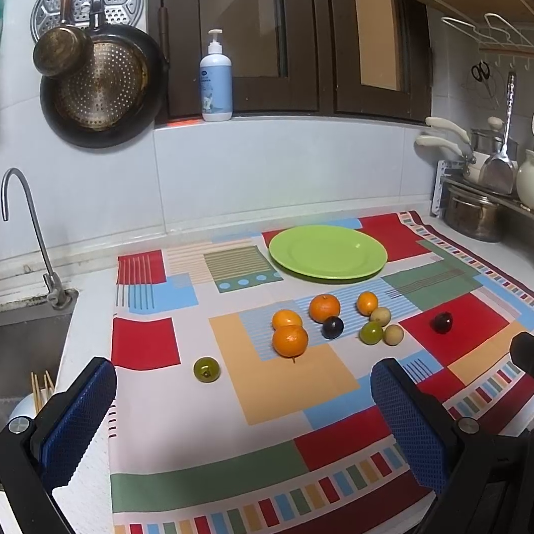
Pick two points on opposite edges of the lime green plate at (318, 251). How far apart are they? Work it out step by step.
Real size ≈ 21.8 cm
Opposite edges: (268, 248), (387, 256)
Apparent size = √((387 − 268)² + (256 − 248)²) = 119 px
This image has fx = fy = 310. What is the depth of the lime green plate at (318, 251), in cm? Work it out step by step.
Depth = focal length × real size ÷ apparent size = 310 × 21.8 ÷ 119 = 56.8 cm
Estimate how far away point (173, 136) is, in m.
0.503
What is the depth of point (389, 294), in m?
0.440
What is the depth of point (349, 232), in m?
0.608
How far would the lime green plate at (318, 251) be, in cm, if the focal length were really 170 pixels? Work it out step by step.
Depth = focal length × real size ÷ apparent size = 170 × 21.8 ÷ 119 = 31.1 cm
